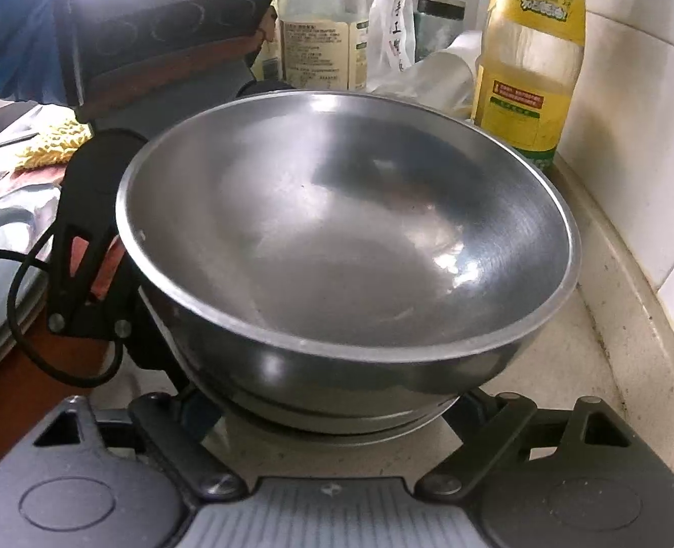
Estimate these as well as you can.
distance from camera to the point at (597, 283): 18 cm.
distant one of the point at (69, 145), the point at (644, 375): The point at (69, 145).
camera range to the point at (389, 9): 26 cm.
true distance the point at (597, 283) to the point at (598, 214): 4 cm.
the point at (191, 450) or the point at (598, 214) in front: The point at (191, 450).
the point at (652, 301) to the point at (191, 450) straight line: 21 cm.
range to the point at (652, 301): 14 cm.
Euclidean distance the point at (69, 145) to the point at (389, 9): 34 cm.
